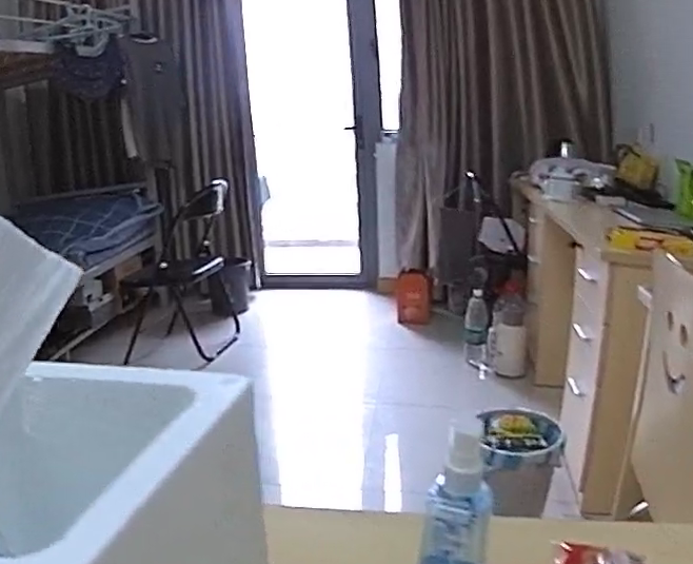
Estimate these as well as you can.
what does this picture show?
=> it shows a bright dorm-style room with a bed and a black folding chair on the left, desks on the right, a glass door between curtains at the back, and a white box and a spray bottle up close.
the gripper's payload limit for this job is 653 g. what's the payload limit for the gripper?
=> the payload limit is 653 g.
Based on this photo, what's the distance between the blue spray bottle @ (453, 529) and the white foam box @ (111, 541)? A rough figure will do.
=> 0.2 meters
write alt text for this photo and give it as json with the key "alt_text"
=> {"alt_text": "a tiled room with a folding chair, desks, curtains and a bright glass door, seen past an open white box and a blue bottle"}
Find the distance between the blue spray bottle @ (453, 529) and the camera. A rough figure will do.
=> 0.3 meters
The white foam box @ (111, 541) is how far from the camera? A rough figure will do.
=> 0.2 meters
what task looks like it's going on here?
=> it's not certain, but it looks like things on a table are being packed into or taken out of an open white box.
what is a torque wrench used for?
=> it's used to tighten a bolt or nut to a specific torque.
